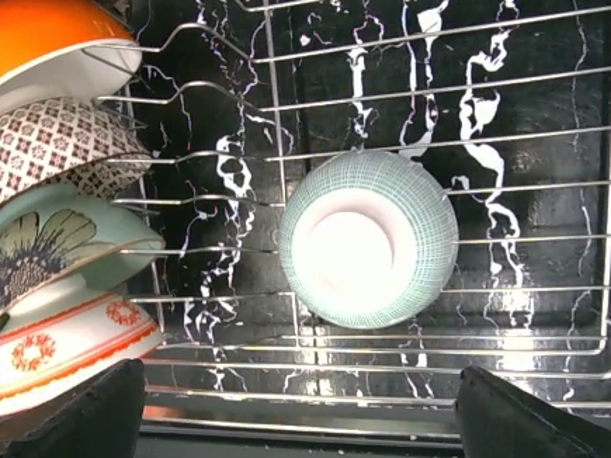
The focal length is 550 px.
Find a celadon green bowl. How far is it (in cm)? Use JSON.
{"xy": [370, 228], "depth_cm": 28.8}
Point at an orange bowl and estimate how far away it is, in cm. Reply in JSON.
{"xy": [30, 45], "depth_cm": 27.0}
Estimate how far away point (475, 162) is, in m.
0.34
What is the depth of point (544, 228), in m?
0.34
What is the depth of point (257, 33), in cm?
36.5
